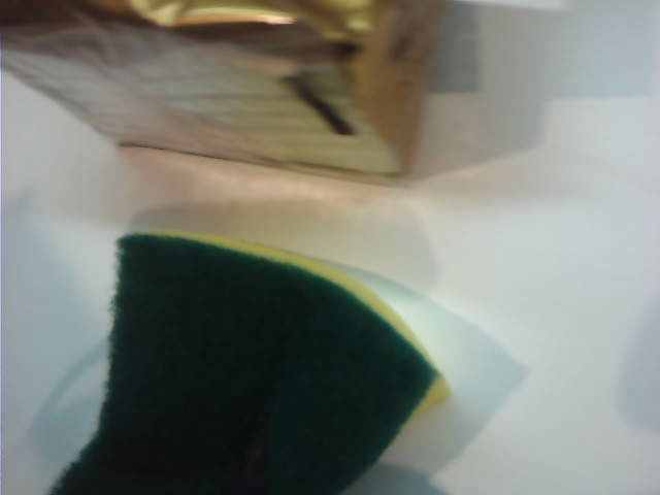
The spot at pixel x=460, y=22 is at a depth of 10.4 centimeters.
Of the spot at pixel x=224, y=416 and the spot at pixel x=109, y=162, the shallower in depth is the spot at pixel x=224, y=416.
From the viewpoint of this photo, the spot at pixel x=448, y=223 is 9.6 centimeters away.
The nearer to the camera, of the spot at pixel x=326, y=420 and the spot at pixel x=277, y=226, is the spot at pixel x=326, y=420.
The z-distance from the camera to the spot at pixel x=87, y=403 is 12.1 centimeters.
